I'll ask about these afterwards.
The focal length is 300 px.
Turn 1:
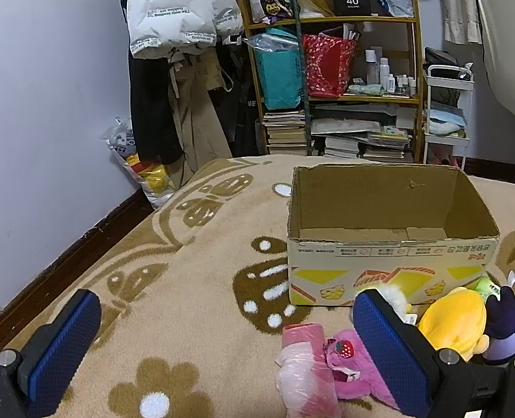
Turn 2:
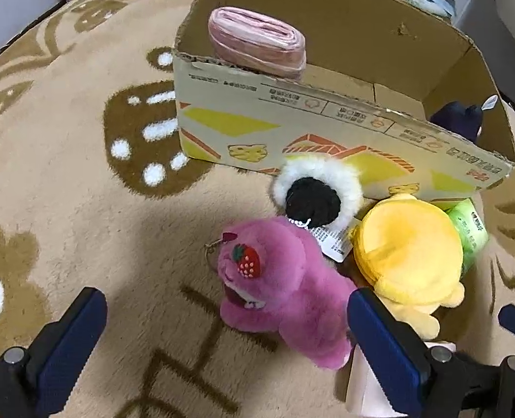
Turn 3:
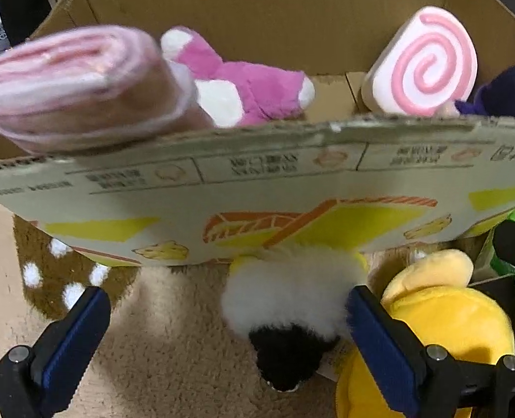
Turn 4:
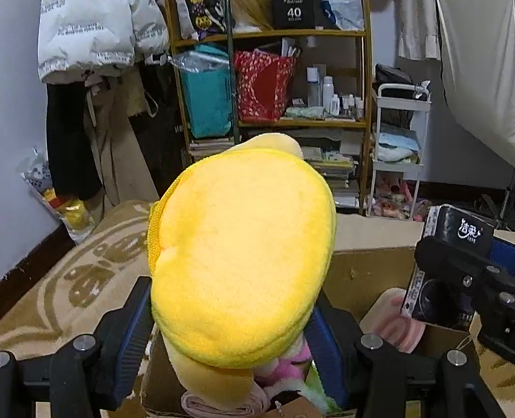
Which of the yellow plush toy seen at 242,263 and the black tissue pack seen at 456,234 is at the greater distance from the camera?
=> the black tissue pack
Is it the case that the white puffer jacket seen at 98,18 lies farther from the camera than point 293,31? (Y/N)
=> N
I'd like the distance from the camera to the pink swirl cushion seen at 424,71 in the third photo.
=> 13.7 centimeters
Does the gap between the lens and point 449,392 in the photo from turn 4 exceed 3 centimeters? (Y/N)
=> Y
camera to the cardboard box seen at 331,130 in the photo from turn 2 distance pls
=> 17.4 centimeters
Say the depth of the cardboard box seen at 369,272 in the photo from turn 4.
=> 28.1 centimeters
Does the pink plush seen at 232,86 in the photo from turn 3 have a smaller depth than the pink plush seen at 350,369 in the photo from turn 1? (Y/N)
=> Y
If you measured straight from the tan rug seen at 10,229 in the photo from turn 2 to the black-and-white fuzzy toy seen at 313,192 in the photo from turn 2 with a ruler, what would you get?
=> 23.0 centimeters
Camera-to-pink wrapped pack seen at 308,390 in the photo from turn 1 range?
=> 24.3 centimeters
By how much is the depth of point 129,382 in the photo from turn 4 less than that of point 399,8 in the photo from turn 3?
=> 8.6 centimeters
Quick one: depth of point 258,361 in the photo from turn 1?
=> 30.0 centimeters
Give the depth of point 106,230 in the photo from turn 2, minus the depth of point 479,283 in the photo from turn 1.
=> -9.9 centimeters
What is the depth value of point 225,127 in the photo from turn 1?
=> 129.8 centimeters
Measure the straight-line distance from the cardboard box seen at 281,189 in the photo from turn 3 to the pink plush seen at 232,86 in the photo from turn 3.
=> 9.6 centimeters
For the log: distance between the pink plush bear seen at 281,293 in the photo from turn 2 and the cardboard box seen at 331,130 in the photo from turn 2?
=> 9.8 centimeters
